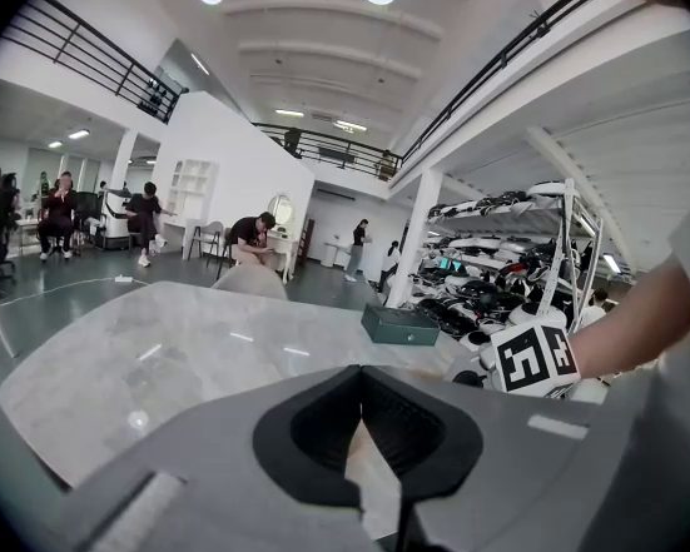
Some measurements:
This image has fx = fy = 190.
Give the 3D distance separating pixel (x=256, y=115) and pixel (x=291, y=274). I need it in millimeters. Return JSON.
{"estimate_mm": 7251}
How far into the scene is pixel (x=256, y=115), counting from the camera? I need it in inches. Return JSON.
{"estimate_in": 233.2}
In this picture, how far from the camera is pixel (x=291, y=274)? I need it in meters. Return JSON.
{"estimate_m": 3.771}
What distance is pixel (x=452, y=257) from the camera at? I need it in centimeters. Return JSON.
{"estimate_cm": 173.6}
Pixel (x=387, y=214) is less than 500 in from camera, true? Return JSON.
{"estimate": true}
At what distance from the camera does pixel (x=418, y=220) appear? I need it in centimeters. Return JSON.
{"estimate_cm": 275.2}
